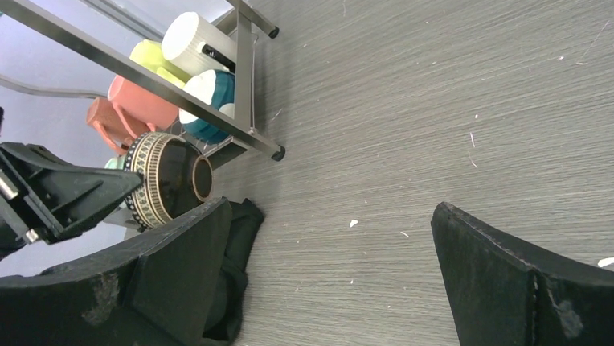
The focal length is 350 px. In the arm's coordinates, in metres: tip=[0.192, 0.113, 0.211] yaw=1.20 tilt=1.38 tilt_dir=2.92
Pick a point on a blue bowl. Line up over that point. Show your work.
Blue bowl: at (209, 86)
Where the gripper would land: (476, 271)
Gap right in the picture ≈ -0.286 m
Gap up in the picture ≈ 0.266 m
Picture right, in the arm's axes = (cos(yaw), sin(yaw)) = (cos(1.20), sin(1.20)) = (0.362, 0.932)
Picture up, in the arm's axes = (-sin(yaw), cos(yaw)) = (-0.932, 0.362)
Move = gap right × picture right + gap up × picture up = -0.286 × (0.362, 0.932) + 0.266 × (-0.932, 0.362) = (-0.351, -0.170) m
New position = tip + move = (0.192, 0.113) + (-0.351, -0.170) = (-0.159, -0.057) m
Distance to move = √((-0.351)² + (-0.170)²) = 0.390 m
Lined up before the move (within 0.02 m)? 0.390 ≥ 0.02, so no
